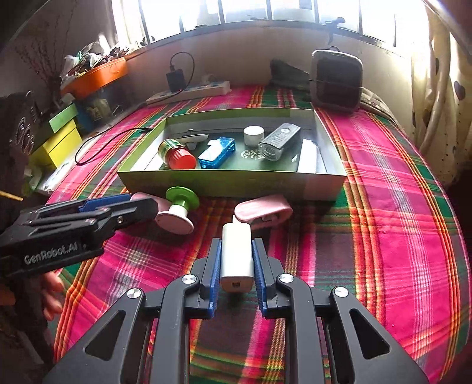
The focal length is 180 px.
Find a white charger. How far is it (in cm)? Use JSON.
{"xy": [236, 276], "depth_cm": 9.4}
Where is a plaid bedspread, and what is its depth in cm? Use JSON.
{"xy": [374, 255], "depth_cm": 11.8}
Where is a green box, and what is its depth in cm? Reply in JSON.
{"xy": [256, 177], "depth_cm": 15.4}
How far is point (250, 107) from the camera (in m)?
0.330
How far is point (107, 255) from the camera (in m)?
0.148
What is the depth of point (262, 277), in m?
0.080
